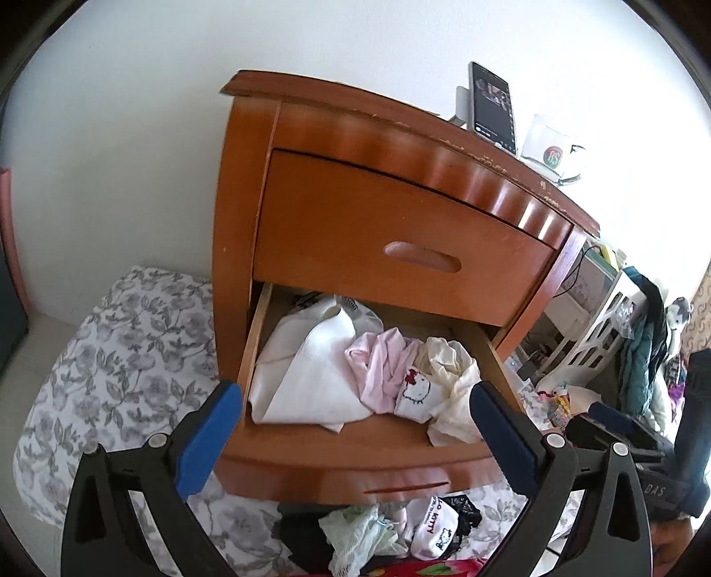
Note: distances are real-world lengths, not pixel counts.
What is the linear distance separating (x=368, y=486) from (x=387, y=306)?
31.6 centimetres

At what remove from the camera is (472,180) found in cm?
24.2

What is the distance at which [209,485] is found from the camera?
0.306 metres

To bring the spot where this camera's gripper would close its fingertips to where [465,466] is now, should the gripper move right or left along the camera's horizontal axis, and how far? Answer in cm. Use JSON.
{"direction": "right", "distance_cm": 10.2}

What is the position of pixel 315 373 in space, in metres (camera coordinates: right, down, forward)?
(-0.042, 0.074, 0.288)

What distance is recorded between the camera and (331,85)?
16.7 centimetres

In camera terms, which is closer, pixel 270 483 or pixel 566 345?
pixel 270 483

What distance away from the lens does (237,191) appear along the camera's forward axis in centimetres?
22.8

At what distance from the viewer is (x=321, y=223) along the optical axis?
26.7 centimetres

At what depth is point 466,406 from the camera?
303mm

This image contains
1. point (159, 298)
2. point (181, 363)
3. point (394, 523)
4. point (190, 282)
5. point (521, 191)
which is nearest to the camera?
point (521, 191)

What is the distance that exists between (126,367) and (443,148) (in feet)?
2.072

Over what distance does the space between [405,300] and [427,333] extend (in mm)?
174

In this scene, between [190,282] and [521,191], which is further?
[190,282]

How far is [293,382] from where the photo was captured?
276 millimetres

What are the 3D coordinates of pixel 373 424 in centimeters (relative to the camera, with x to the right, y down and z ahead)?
(2.3, 14.5, 30.8)

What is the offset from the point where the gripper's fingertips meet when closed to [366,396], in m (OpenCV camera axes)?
(0.014, 0.074, 0.182)

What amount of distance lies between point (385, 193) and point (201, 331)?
1.635ft

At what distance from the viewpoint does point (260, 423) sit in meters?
0.255

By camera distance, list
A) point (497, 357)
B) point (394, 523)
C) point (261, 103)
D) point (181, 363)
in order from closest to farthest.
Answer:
point (261, 103), point (394, 523), point (497, 357), point (181, 363)

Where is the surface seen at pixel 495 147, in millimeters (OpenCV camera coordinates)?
(134, -150, 201)

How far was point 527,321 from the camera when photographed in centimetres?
37.5

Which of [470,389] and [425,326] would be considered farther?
[425,326]

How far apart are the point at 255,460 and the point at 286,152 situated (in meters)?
0.254

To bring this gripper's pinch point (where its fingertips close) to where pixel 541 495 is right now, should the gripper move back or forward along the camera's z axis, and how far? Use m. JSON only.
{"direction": "back", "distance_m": 0.087}

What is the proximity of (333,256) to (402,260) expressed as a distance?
0.252 ft

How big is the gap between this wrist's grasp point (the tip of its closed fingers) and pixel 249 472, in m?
0.125
